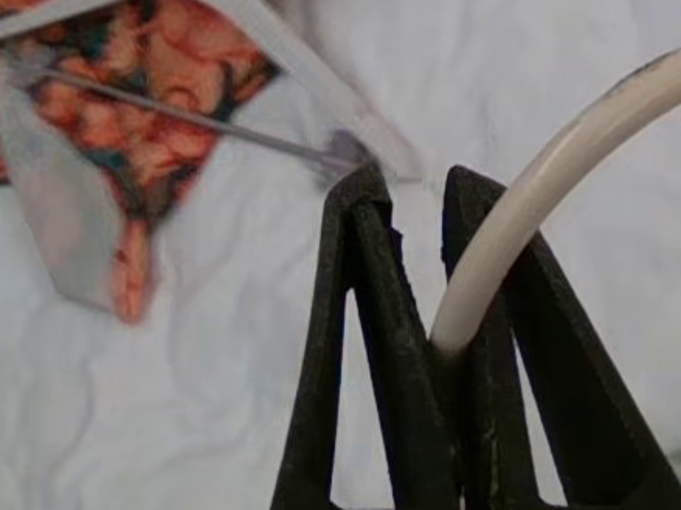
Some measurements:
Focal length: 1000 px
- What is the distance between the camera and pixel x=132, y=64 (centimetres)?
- About 81.6 cm.
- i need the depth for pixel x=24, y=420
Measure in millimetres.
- Pixel x=24, y=420 sits about 766 mm away.
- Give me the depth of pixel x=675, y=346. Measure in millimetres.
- Roughly 595 mm from the viewpoint.
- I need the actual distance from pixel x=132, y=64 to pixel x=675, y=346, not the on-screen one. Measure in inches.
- It comes to 18.9 in.
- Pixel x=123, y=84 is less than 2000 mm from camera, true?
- yep
